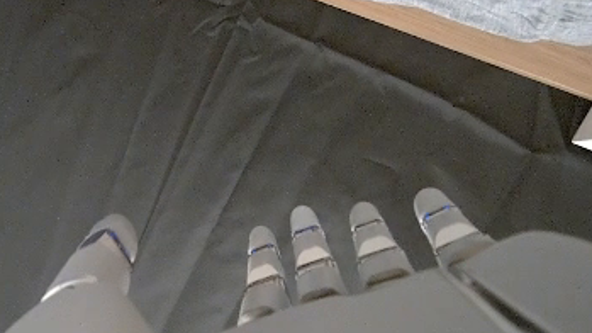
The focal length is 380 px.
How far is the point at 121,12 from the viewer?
1.935 ft

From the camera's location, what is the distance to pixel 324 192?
544 mm

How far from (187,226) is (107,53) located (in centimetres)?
29.6

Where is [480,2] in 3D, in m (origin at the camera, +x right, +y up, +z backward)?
(0.147, 0.123, -0.376)

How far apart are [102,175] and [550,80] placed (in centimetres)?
60.8

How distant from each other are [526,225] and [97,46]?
0.65 m

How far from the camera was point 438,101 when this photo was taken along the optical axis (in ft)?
1.77

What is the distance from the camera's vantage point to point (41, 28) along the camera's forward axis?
0.61 m

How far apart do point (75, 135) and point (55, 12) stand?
20.0 cm

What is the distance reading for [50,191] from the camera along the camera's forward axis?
59.0 cm

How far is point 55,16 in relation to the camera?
1.985 ft

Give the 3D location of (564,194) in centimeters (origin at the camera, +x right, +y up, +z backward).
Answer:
(29.8, -3.5, -51.8)

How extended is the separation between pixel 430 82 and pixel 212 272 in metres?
0.38

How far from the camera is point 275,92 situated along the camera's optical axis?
1.837ft

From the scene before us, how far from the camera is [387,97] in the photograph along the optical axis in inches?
21.50

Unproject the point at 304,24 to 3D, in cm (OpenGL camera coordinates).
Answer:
(0.4, 17.9, -56.3)

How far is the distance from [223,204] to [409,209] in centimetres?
25.3

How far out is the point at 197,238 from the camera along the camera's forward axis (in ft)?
1.83
